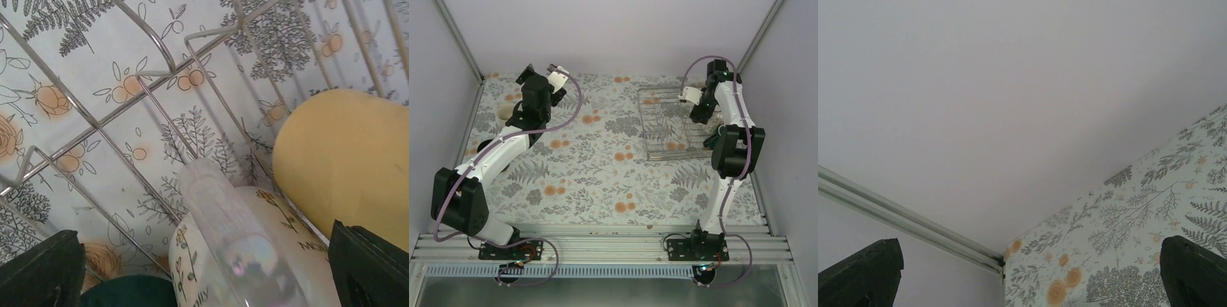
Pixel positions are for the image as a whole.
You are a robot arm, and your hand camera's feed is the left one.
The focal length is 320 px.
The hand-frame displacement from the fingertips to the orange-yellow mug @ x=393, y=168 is 69 millimetres right, 8 millimetres up and 33 millimetres forward.
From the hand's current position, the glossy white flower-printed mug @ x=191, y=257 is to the left.
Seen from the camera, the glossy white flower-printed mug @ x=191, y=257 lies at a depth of 160 millimetres.
